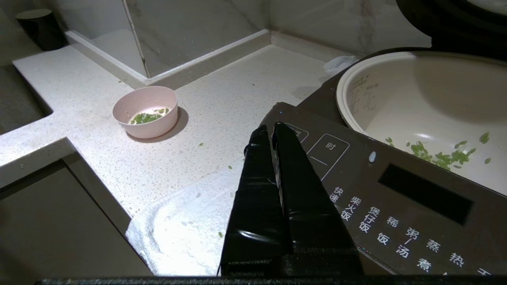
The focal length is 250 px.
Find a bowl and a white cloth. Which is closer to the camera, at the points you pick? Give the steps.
Bowl: pixel (152, 100), depth ≈ 52.0 cm
White cloth: pixel (173, 236), depth ≈ 32.4 cm
Compare the depths: 32.4 < 52.0
Closer: white cloth
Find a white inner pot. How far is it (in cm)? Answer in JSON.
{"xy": [420, 96], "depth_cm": 34.3}
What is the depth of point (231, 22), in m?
0.644
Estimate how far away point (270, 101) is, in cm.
54.7
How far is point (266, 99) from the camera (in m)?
0.550
